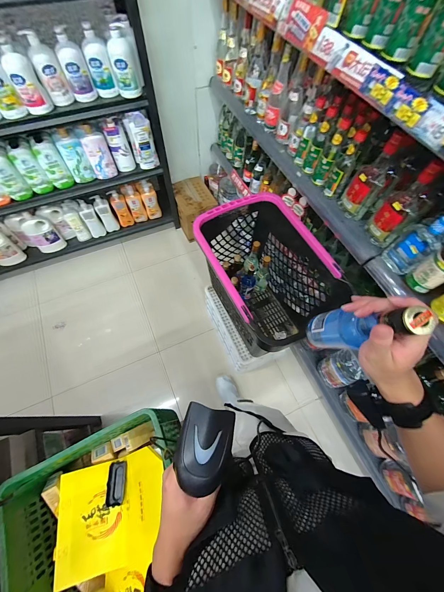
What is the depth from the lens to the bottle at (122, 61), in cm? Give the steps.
Opposite edges: (113, 23), (132, 98)
True size parallel to the image plane: about 31.4 cm
Apparent size = sqrt((132 - 113)^2 + (98 - 23)^2) = 77 px
Focal length: about 240 px
Depth = focal length * true size / apparent size = 240 * 31.4 / 77 = 97.9 cm
